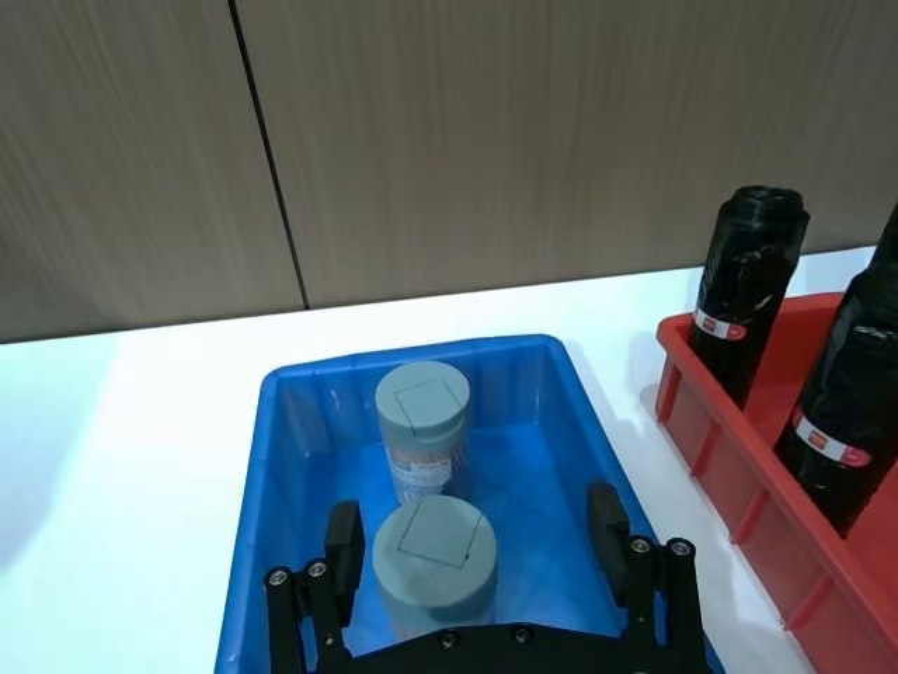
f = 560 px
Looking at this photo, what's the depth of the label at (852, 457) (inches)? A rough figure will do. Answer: about 9 in
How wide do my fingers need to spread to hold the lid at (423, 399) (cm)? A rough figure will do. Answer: about 5 cm
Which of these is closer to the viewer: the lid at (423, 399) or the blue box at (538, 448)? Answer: the lid
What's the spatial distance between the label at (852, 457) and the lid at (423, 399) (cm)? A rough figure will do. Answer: about 19 cm
